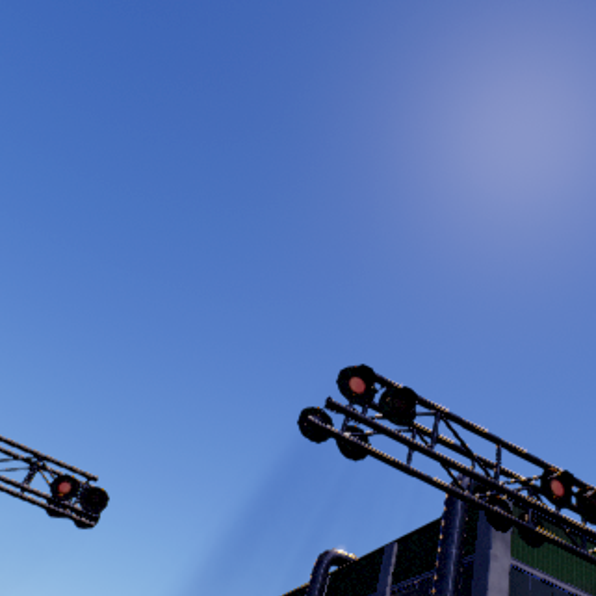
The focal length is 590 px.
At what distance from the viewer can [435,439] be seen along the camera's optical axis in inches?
393

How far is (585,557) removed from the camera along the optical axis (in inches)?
422

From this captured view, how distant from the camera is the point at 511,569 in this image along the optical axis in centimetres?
2168

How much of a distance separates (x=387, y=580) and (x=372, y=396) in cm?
2212

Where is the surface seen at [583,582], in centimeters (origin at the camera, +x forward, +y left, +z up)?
(2244, -1178, -1179)

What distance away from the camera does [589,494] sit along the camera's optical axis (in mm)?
9892

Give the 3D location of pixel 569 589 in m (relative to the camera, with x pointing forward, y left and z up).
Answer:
(21.98, -10.92, -11.82)

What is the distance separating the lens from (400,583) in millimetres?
26721

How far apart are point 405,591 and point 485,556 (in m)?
6.38

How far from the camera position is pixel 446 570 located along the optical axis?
21.4 metres

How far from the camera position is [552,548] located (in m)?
22.8

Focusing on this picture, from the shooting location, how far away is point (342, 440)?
33.4 ft

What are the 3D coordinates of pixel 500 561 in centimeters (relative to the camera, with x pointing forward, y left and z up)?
(2128, -781, -1022)

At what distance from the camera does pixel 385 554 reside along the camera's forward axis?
29.2 m
